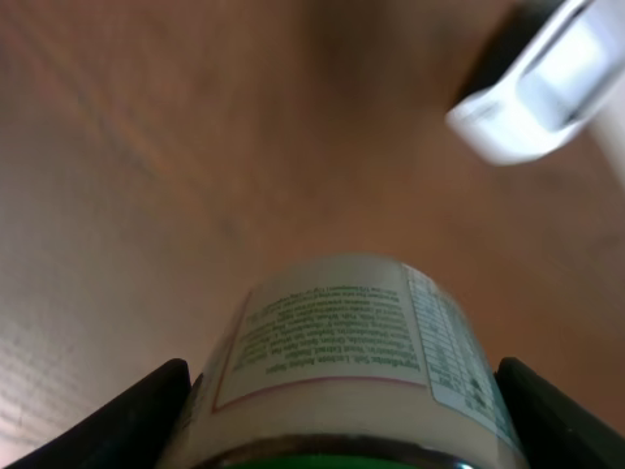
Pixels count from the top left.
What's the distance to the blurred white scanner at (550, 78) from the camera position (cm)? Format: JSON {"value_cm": 30.8}
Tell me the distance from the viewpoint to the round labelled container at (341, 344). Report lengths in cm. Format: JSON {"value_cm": 6.9}
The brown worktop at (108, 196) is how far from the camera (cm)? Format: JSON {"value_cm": 27.2}
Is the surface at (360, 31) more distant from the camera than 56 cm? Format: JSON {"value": false}
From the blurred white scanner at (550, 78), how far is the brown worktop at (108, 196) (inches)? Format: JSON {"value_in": 12.7}
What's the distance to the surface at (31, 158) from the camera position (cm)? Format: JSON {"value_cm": 25.4}
